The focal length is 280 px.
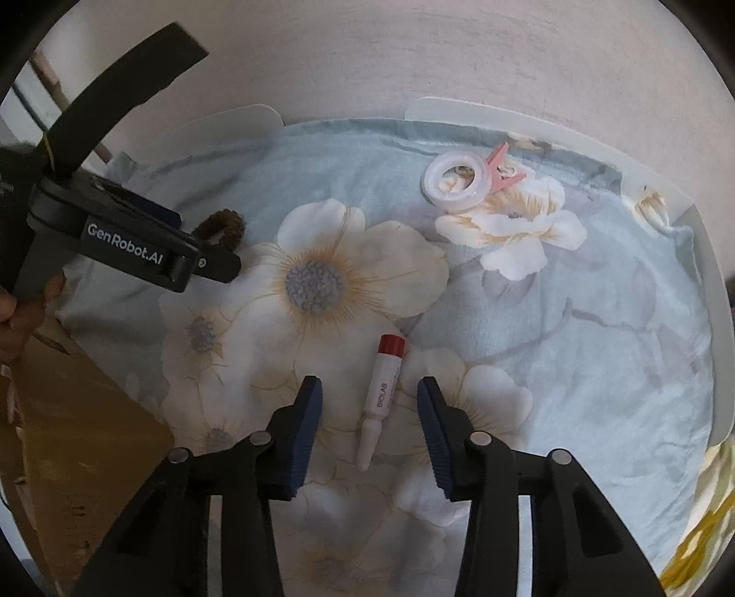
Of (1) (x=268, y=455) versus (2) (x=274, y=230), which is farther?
(2) (x=274, y=230)

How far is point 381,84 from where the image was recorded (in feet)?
0.528

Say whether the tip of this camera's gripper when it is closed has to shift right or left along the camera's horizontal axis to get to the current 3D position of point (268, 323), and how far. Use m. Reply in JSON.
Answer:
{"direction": "left", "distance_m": 0.059}

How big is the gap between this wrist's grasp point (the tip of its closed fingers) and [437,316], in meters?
0.051

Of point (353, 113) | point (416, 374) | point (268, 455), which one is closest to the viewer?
point (268, 455)

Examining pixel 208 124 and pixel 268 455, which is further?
pixel 208 124

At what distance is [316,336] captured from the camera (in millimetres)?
151

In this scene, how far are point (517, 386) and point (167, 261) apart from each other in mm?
188

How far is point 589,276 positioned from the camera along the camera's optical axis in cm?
14.5

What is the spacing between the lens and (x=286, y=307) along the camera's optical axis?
6.26 inches

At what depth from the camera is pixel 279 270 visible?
0.552 ft

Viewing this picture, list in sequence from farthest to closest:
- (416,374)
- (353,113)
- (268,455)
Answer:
(353,113), (416,374), (268,455)

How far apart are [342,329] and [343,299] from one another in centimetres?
1.8

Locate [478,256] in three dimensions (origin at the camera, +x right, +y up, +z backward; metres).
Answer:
(0.065, 0.030, -0.157)

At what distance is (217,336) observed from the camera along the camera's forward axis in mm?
158

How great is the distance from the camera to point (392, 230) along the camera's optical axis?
169 mm

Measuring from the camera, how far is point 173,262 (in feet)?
0.367

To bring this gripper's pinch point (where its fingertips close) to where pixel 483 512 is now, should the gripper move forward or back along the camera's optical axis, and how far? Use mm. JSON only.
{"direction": "back", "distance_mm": 83}

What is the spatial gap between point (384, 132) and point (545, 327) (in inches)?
7.39

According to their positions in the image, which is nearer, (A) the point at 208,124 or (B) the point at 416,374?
(B) the point at 416,374

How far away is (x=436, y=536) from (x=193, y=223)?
27.4cm

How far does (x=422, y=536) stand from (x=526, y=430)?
77mm

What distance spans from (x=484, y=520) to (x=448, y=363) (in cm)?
9.8

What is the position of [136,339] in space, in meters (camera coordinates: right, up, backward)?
(-0.182, -0.025, -0.165)

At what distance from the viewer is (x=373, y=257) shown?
0.164 m

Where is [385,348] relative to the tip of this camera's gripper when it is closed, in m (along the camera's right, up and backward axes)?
(0.007, 0.017, -0.006)

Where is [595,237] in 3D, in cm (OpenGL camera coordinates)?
(16.6, 5.1, -15.3)
